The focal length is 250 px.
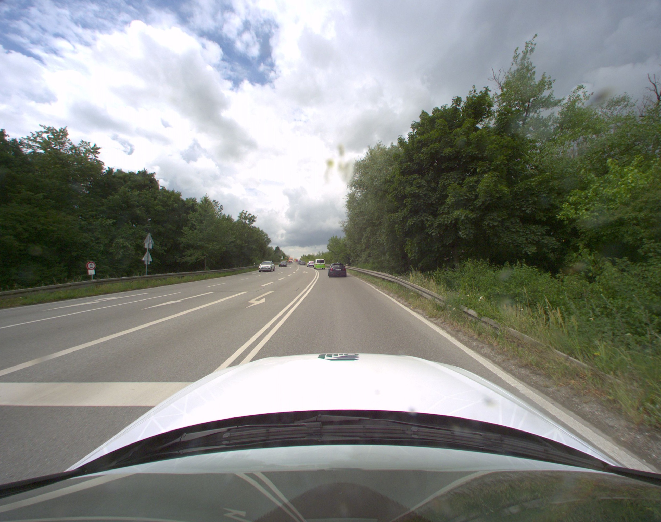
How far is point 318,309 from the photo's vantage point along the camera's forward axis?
7.96m

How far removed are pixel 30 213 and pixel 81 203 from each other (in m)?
6.84

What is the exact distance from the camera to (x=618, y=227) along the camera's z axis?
5.35 m

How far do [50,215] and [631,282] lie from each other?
1337 inches

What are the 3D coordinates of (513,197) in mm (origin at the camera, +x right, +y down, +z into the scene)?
(8248, -2828, 11441)

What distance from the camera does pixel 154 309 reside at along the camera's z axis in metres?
8.51

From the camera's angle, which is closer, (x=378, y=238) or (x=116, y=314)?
(x=116, y=314)

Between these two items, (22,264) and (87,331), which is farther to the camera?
(22,264)

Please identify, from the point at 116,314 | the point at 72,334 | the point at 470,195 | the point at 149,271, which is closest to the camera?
the point at 72,334

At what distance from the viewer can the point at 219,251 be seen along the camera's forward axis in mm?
30875

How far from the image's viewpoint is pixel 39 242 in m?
20.1

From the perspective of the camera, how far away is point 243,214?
48778 mm

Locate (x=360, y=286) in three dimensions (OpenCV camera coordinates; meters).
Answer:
(1.58, 1.63, 15.42)

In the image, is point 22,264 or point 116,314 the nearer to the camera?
point 116,314

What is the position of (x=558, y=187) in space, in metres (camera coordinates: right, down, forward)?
(11.33, -3.59, 12.52)

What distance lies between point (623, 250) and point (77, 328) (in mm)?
21145

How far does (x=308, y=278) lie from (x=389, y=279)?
36.0 feet

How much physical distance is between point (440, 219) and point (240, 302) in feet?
33.0

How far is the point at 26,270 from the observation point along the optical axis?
61.9 ft

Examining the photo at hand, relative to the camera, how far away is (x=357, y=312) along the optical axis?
24.2 ft

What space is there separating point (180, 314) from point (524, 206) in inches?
561

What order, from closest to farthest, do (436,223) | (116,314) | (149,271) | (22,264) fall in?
(116,314) < (436,223) < (22,264) < (149,271)

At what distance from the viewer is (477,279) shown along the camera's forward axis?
9946 mm
